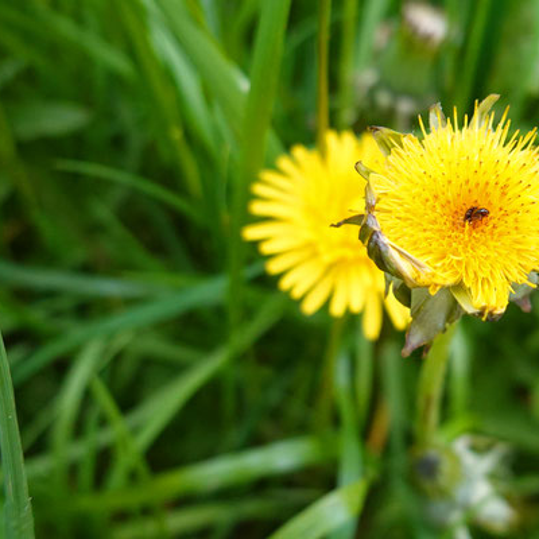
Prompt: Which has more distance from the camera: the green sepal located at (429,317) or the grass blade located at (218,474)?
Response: The grass blade

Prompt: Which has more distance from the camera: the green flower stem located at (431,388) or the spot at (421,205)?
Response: The green flower stem located at (431,388)

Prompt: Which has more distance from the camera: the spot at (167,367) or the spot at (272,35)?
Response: The spot at (167,367)

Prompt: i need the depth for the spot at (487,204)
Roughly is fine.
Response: ~14 centimeters

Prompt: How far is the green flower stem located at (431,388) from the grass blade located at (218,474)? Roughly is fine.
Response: ~5 centimeters

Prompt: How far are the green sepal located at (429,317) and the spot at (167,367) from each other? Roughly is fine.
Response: ~12 centimeters

